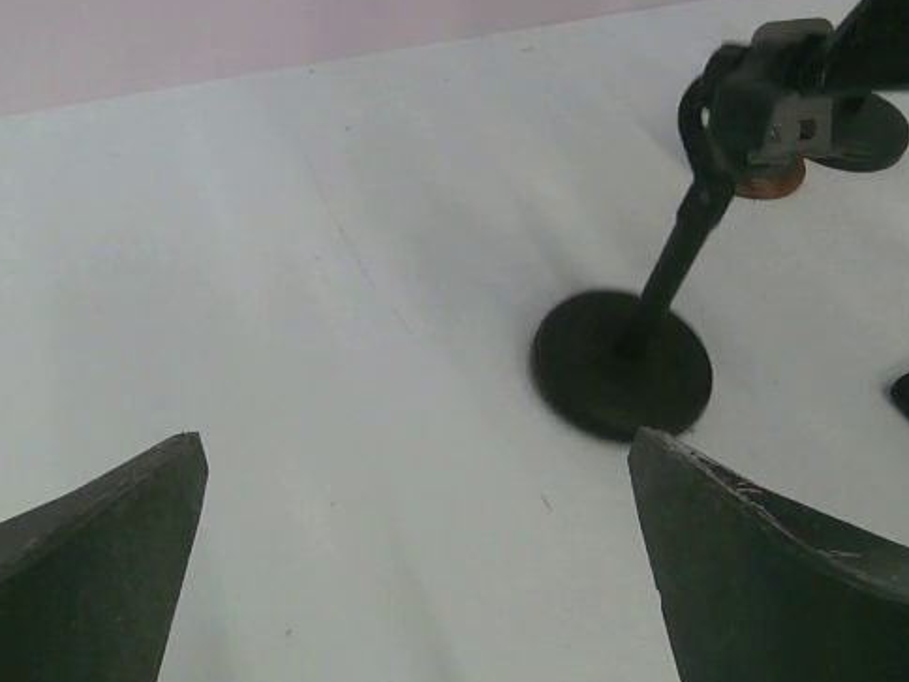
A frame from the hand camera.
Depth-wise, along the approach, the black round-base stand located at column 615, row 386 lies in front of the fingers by 0.185 m.
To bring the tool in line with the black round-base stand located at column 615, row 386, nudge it right.
